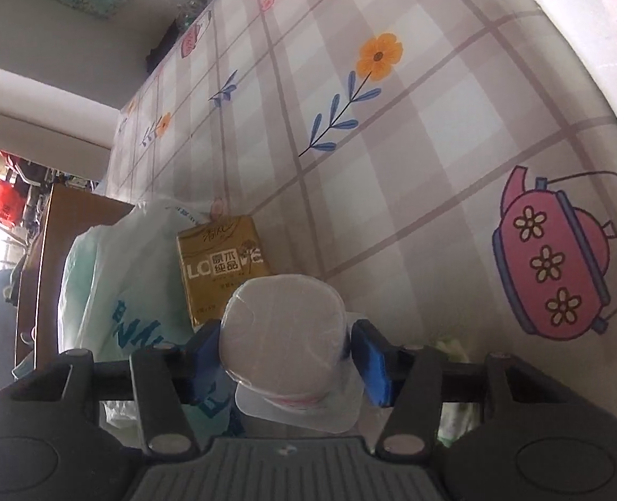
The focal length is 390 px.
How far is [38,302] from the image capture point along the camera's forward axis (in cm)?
33.2

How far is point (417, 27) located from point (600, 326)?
188 millimetres

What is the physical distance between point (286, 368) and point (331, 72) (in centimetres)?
21.3

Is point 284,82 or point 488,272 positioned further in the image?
point 284,82

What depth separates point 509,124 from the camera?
0.16 meters

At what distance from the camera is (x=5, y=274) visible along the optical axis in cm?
201.6

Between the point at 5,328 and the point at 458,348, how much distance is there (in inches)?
105.70

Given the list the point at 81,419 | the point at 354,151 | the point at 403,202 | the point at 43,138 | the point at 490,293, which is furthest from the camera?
the point at 43,138

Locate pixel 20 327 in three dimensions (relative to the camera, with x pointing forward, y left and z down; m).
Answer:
(0.521, 0.469, 0.133)

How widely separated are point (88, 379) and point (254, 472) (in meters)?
0.04

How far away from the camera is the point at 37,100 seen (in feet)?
4.36

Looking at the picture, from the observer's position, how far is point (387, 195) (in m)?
0.20

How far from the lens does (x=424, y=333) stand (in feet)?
0.57

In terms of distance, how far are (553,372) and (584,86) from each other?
0.406 feet

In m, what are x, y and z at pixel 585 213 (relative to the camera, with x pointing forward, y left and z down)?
(0.129, -0.109, -0.013)

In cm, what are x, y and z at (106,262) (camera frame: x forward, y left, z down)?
(25.6, 14.2, 0.9)

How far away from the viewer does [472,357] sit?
0.15 metres

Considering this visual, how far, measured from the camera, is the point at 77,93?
137.4cm

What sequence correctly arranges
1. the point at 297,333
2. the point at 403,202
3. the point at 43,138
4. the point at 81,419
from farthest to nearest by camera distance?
1. the point at 43,138
2. the point at 403,202
3. the point at 297,333
4. the point at 81,419

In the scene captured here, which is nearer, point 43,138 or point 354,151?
point 354,151

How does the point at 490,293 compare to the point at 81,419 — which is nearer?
the point at 81,419

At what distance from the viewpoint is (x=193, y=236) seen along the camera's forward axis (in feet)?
0.82

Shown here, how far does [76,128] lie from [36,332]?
1595 millimetres
